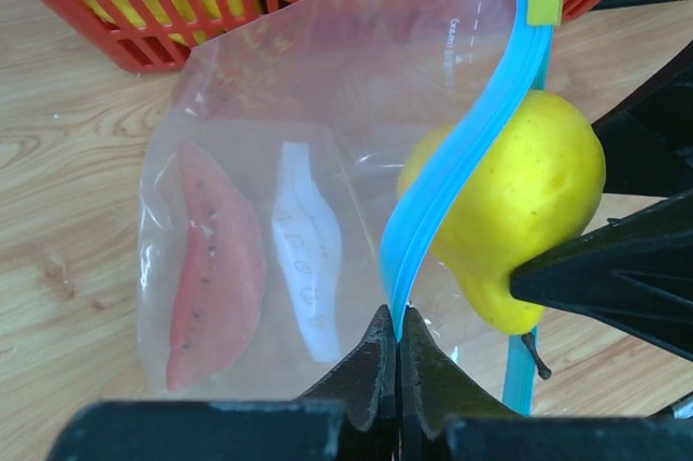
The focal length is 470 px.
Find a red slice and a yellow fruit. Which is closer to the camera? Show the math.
Red slice: at (222, 278), depth ~ 33.3 cm
Yellow fruit: at (529, 198), depth ~ 14.2 cm
Depths: 14.2 < 33.3
Closer to the camera: yellow fruit
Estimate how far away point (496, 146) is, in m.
0.14
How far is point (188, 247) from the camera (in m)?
0.33
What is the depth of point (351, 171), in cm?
36.5
